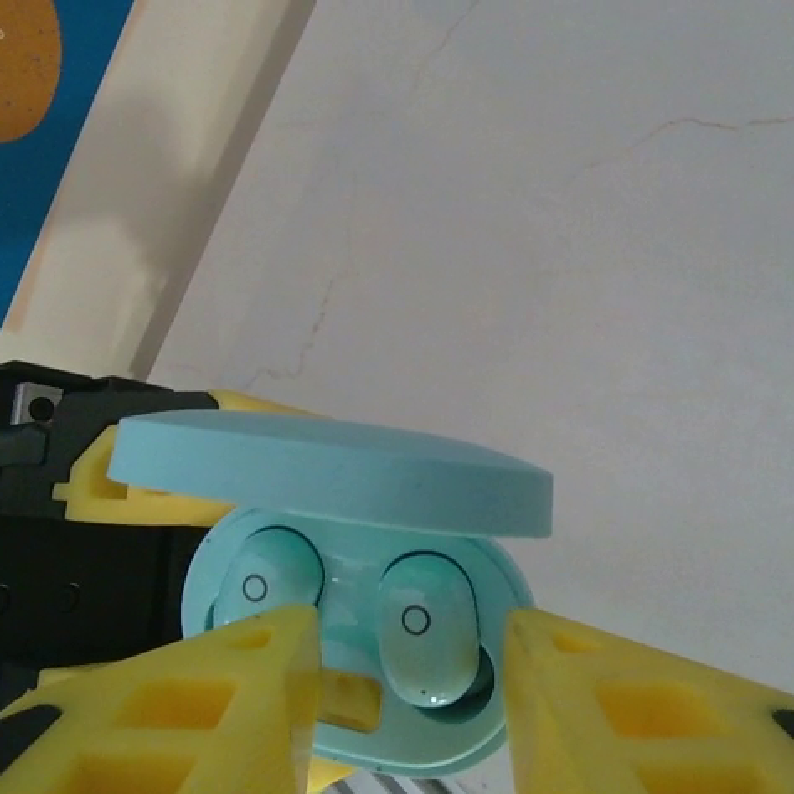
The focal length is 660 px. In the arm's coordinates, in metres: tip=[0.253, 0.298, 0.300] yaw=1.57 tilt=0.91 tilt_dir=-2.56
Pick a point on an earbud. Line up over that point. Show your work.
Earbud: at (429, 632)
Where the gripper would land: (411, 638)
Error right in the image ≈ 0.004 m
Error up in the image ≈ 0.001 m
Image right, in the arm's axes = (cos(yaw), sin(yaw)) = (cos(1.57), sin(1.57)) = (0.001, 1.000)
Image up, in the arm's axes = (-sin(yaw), cos(yaw)) = (-1.000, 0.001)
Move = error right * image right + error up * image up = 0.004 * (0.001, 1.000) + 0.001 * (-1.000, 0.001) = (-0.001, 0.004) m
Target = tip + move = (0.253, 0.298) + (-0.001, 0.004) = (0.252, 0.302) m
Distance to move = sqrt((-0.001)^2 + 0.004^2) = 0.004 m
Already lined up (within 0.02 m)? 0.004 < 0.02, so yes
